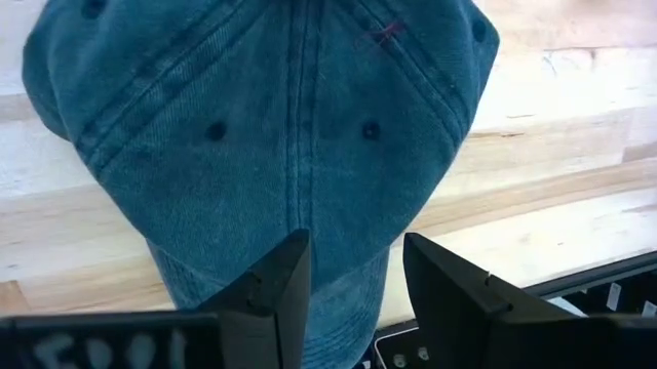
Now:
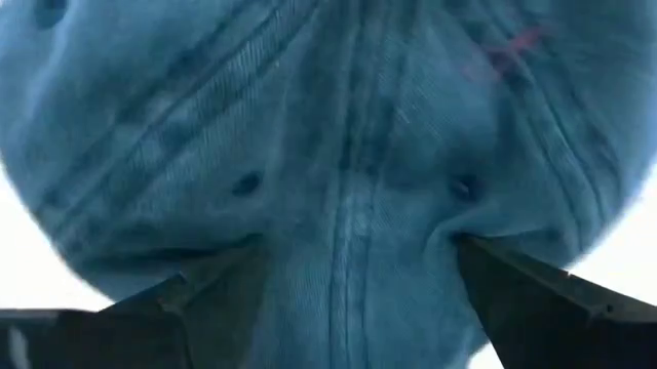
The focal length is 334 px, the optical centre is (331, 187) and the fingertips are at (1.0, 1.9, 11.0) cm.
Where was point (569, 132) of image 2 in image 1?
[431, 79]
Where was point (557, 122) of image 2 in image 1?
[423, 74]
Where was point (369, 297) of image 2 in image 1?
[314, 217]
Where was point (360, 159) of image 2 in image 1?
[299, 115]
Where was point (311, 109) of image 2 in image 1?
[263, 78]
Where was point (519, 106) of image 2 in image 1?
[399, 66]
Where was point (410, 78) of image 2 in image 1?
[323, 51]
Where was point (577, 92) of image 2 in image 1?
[427, 53]
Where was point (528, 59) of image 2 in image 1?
[397, 38]
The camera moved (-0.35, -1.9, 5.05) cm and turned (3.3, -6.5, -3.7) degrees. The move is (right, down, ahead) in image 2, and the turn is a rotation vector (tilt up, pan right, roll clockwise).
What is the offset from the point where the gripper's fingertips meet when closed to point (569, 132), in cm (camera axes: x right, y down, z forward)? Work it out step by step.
Match in image 1: (431, 79)
Lens distortion: small
Corrected for the turn = (431, 79) rotated by (-3.3, 6.5, 3.7) degrees = (478, 104)
Disparity in x = 478 − 569 = -91 px
Pixels from centre = 478 − 331 = 147 px
Depth = (focal length × move right − pixels from centre × move ahead) ÷ disparity = (334 × (-0.35) − 147 × 5.05) ÷ (-91) = (-116.9 − 742.35) ÷ (-91) = -859.25 ÷ (-91) = 9.4 cm
Right of the camera = (x − centre x) × depth ÷ focal length = (569 − 331) × 9.4 ÷ 334 = 6.7 cm
Down from the camera = (y − centre y) × depth ÷ focal length = (132 − 187) × 9.4 ÷ 334 = -1.5 cm
Offset = (right, down, depth) − fingertips = (6.7, -1.5, 9.4) − (1.0, 1.9, 11.0) = (5.7, -3.4, -1.6) cm
Between the fingers? no
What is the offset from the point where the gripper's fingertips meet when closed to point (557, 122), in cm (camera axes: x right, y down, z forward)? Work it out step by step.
Match in image 1: (423, 74)
Lens distortion: small
Corrected for the turn = (423, 74) rotated by (-3.3, 6.5, 3.7) degrees = (470, 99)
Disparity in x = 470 − 557 = -87 px
Pixels from centre = 470 − 331 = 139 px
Depth = (focal length × move right − pixels from centre × move ahead) ÷ disparity = (334 × (-0.35) − 139 × 5.05) ÷ (-87) = (-116.9 − 701.95) ÷ (-87) = -818.85 ÷ (-87) = 9.4 cm
Right of the camera = (x − centre x) × depth ÷ focal length = (557 − 331) × 9.4 ÷ 334 = 6.4 cm
Down from the camera = (y − centre y) × depth ÷ focal length = (122 − 187) × 9.4 ÷ 334 = -1.8 cm
Offset = (right, down, depth) − fingertips = (6.4, -1.8, 9.4) − (1.0, 1.9, 11.0) = (5.4, -3.7, -1.6) cm
Between the fingers? no
